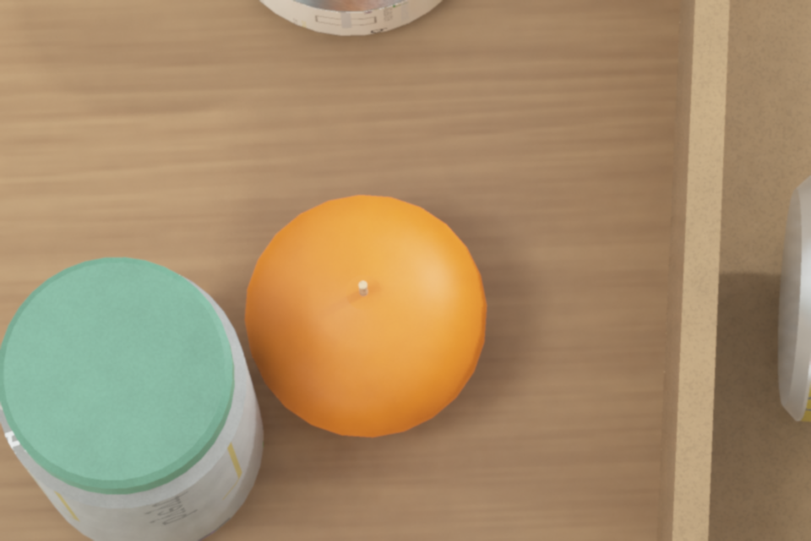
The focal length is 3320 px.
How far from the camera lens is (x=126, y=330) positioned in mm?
920

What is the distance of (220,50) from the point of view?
1.063 metres

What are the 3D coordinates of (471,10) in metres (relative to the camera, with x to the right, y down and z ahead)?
(0.021, -0.083, 1.065)

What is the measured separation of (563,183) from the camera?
1052 mm

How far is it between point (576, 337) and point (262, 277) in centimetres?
10.9

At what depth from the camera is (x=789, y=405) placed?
3.255ft

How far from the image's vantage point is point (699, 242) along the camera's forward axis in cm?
97.1

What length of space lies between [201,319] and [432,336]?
87 mm

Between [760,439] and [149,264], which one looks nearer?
[149,264]

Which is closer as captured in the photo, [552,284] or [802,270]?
[802,270]

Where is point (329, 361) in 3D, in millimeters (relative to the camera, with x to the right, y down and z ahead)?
(-22, 27, 977)

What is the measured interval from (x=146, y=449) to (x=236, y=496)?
3.74 inches

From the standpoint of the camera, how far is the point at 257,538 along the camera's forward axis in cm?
102.9

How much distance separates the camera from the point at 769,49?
1058 mm

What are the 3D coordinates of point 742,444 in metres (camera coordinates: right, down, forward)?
(0.105, 0.054, 1.031)

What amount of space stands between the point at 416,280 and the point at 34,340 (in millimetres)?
122

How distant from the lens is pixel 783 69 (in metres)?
1.057

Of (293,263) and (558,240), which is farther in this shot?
(558,240)

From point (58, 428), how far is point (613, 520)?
200 millimetres

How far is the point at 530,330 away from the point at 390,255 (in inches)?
3.12

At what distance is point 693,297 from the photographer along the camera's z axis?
0.967 m
